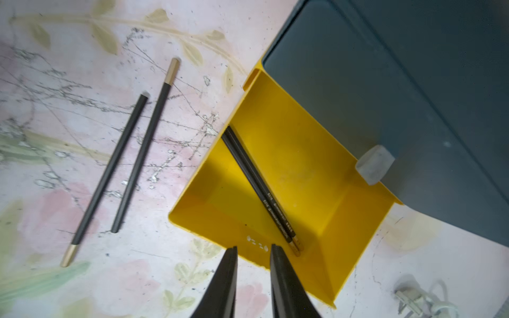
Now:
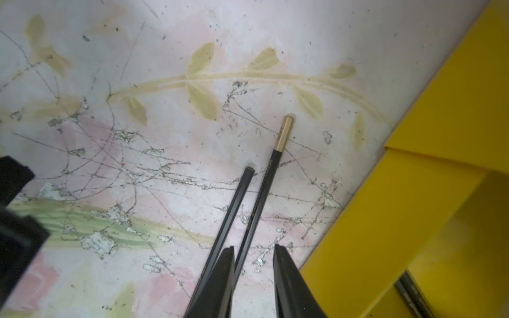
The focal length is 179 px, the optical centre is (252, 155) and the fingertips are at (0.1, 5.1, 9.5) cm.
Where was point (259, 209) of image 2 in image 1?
[150, 131]
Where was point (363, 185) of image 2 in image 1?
[232, 118]
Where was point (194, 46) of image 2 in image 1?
out of view
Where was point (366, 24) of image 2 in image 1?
[230, 7]
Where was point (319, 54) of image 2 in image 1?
[198, 20]
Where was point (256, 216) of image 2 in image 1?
[147, 138]
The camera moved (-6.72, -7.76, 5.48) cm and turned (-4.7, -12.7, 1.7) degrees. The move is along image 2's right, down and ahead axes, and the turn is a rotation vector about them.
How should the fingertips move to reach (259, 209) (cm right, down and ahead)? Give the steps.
Same point in image 1: (150, 131)
Lens distortion: small
Corrected for the turn = (150, 131) rotated by (4.7, 12.7, -1.7) degrees = (196, 121)
Disparity in y = 121 - 209 = -88 px
Pixels from centre = 121 - 155 = -34 px
Depth = (focal length · move down - pixels from centre · move ahead) / disparity = (179 · (-7.76) - (-34) · 5.48) / (-88) = (-1389.04 - (-186.32)) / (-88) = -1202.72 / (-88) = 13.7 cm
Right of the camera ≈ 0.6 cm
Down from the camera ≈ 3.8 cm
Offset = (right, down, depth) - fingertips = (0.6, 3.8, 13.7) - (0.1, 5.1, 9.5) = (0.5, -1.3, 4.2) cm
Between the fingers? no
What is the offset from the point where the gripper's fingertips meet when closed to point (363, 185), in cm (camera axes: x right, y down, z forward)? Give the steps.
Same point in image 1: (232, 118)
Lens distortion: small
Corrected for the turn = (232, 118) rotated by (4.7, 12.7, -1.7) degrees = (271, 102)
Disparity in x = 271 - 363 = -92 px
Pixels from centre = 271 - 252 = 19 px
Depth = (focal length · move right - pixels from centre · move ahead) / disparity = (179 · (-6.72) - 19 · 5.48) / (-92) = (-1202.88 - 104.12) / (-92) = -1307 / (-92) = 14.2 cm
Right of the camera ≈ 9.0 cm
Down from the camera ≈ 2.2 cm
Offset = (right, down, depth) - fingertips = (9.0, 2.2, 14.2) - (0.1, 5.1, 9.5) = (8.9, -2.9, 4.7) cm
Between the fingers? no
